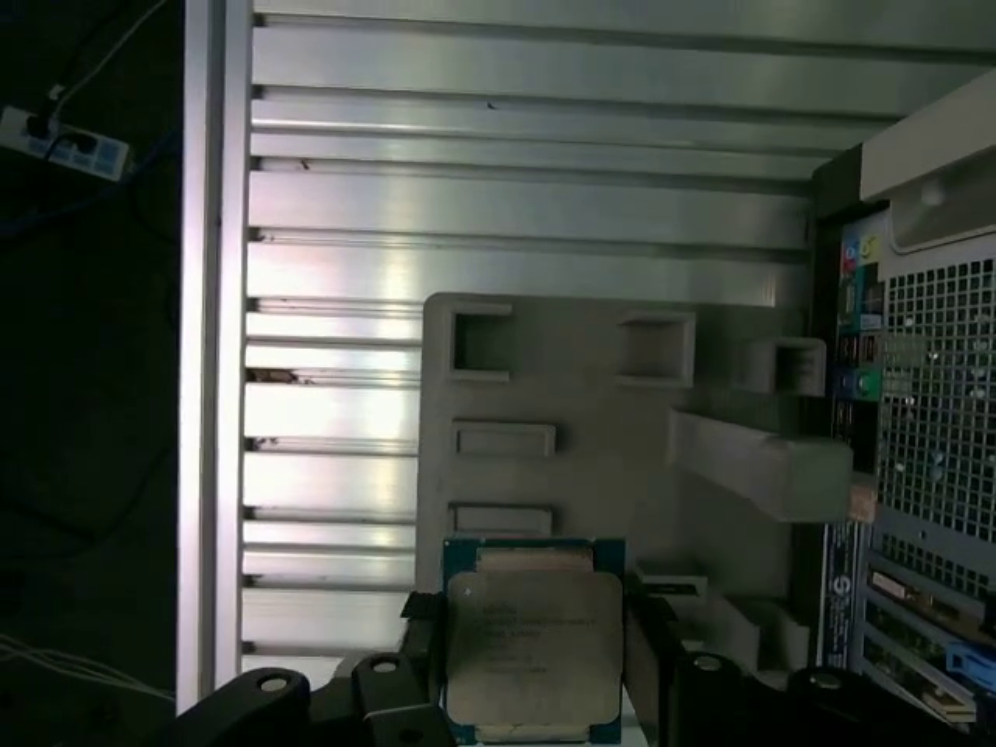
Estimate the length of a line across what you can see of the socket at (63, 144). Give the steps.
Actual size ≈ 7.3 cm
Edges: (57, 164), (69, 126)
Size in the image = √((69 - 57)² + (164 - 126)²) = 40 px
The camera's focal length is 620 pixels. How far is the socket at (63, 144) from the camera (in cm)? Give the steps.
Distance from the camera = focal length × actual size / size in the image = 620 × 7.3 / 40 = 113.2 cm
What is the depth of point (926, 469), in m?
0.269
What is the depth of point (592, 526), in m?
0.349
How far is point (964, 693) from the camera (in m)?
0.246
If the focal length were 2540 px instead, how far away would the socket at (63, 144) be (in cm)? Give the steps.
Distance from the camera = focal length × actual size / size in the image = 2540 × 7.3 / 40 = 463.6 cm
